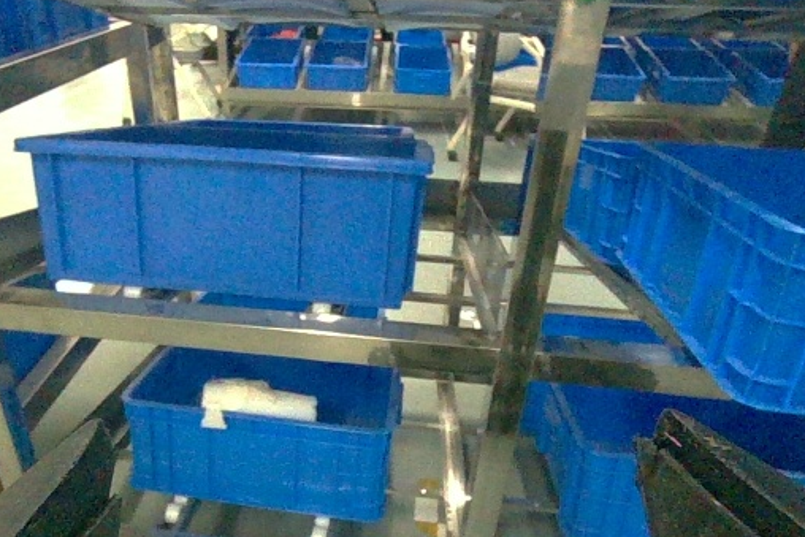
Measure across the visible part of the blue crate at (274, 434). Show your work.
True span ≈ 40.0 cm
Opposite edges: (129, 420), (388, 445)
Span in the image = √((388 - 129)² + (445 - 420)²) = 260 px
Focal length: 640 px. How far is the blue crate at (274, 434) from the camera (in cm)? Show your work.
Distance = focal length · true span / span in the image = 640 · 40.0 / 260 = 98.5 cm
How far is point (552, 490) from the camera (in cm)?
121.2
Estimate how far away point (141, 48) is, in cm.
127.1
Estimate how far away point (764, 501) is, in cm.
7.6
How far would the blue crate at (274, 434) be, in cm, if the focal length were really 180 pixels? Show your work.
Distance = focal length · true span / span in the image = 180 · 40.0 / 260 = 27.7 cm
